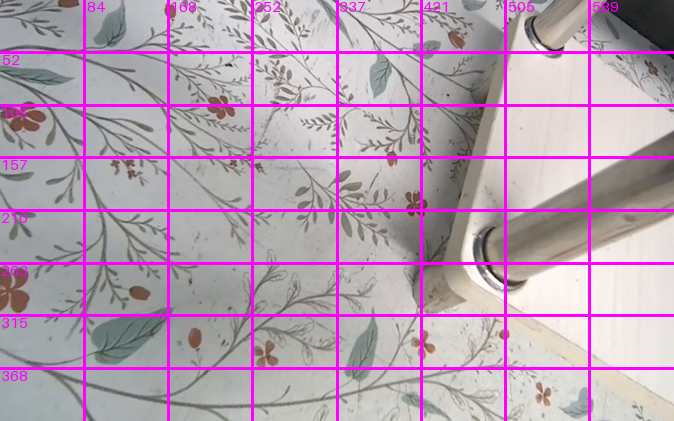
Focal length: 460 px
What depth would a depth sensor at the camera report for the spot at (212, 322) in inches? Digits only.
8.6

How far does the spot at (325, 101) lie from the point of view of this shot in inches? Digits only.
11.3

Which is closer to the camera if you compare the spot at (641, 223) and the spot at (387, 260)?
spot at (641, 223)

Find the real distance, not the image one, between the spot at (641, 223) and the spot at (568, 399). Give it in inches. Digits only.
6.8

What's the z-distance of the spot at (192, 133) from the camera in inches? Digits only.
9.7

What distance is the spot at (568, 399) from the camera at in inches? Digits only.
10.8

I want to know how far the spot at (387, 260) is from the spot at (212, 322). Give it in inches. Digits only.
3.9

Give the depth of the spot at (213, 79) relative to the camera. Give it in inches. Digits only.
10.3

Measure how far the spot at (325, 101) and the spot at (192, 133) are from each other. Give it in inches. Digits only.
3.3

